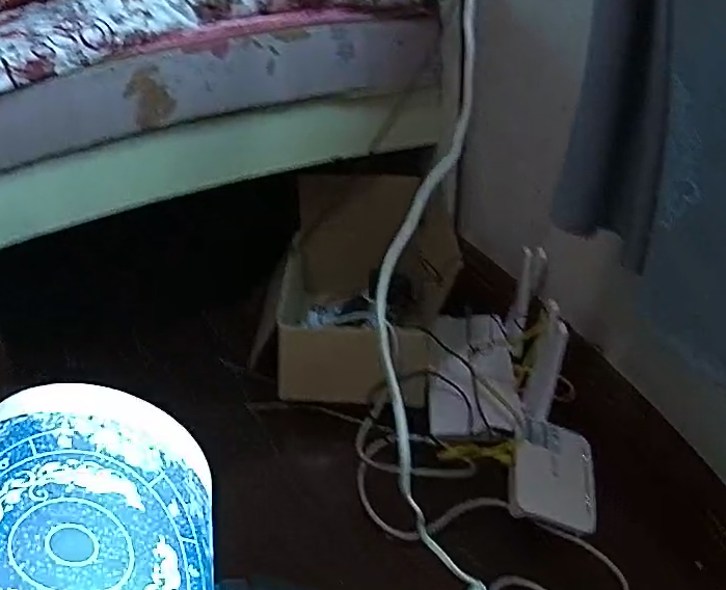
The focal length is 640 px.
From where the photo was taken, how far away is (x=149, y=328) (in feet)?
3.230

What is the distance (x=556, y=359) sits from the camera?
741 mm

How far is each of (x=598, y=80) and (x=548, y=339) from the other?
1.086ft

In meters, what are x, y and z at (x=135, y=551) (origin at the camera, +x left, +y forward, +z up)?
(0.032, 0.081, -0.036)

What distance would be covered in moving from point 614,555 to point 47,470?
2.361 ft

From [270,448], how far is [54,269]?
2.119 ft

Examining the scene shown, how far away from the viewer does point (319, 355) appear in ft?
2.665

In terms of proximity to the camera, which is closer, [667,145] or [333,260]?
[667,145]

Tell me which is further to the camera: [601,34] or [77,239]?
[77,239]

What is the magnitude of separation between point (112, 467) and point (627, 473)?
0.797 m

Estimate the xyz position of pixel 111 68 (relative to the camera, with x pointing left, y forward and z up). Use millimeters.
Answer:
(272, 678, 278)

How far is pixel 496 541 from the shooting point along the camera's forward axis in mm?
670

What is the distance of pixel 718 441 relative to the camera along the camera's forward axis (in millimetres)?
665

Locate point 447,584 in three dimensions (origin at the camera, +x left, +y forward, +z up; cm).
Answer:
(-10.1, 62.6, -29.6)

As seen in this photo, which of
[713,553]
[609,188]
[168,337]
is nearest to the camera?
[609,188]

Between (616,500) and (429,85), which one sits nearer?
(616,500)

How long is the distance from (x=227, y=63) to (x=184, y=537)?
74.6cm

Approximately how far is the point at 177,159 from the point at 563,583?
2.228ft

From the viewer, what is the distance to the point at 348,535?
677mm

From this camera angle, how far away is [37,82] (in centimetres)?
64.0

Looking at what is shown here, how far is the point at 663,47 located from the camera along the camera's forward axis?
0.464 meters

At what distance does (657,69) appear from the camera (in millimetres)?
479

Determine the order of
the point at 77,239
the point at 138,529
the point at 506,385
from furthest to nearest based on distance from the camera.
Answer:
the point at 77,239 → the point at 506,385 → the point at 138,529
